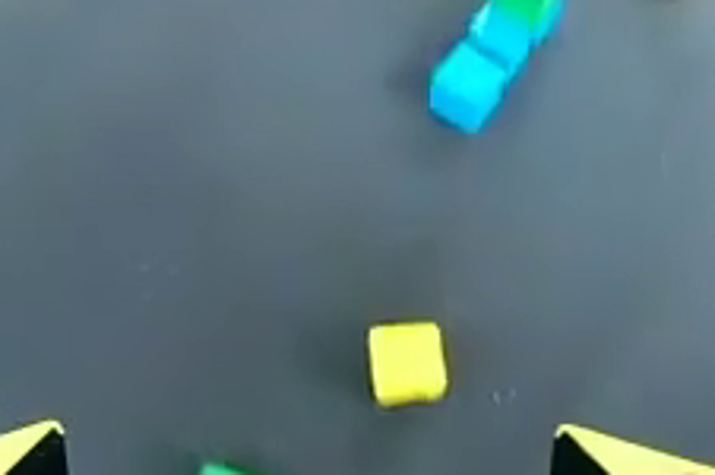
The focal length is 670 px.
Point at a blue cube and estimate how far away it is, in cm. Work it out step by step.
Position in the image: (469, 83)
Endpoints: (443, 120), (487, 59)
Size in the image = sqrt((487 - 443)^2 + (120 - 59)^2) = 75 px
Real size ≈ 4.1 cm
Distance from the camera = focal length * real size / size in the image = 670 * 4.1 / 75 = 36.6 cm
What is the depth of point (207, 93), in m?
0.390
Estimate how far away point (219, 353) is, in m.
0.323
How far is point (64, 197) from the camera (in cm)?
37.2
